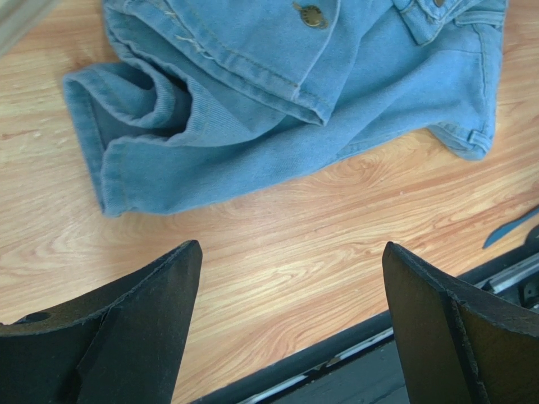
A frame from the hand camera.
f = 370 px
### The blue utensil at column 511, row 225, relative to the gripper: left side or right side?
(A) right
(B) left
(A) right

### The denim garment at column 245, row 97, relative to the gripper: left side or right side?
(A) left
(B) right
(A) left

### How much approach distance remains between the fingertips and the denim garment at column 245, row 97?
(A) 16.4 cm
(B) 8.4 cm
(A) 16.4 cm

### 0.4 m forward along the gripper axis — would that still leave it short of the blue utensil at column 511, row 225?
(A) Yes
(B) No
(B) No

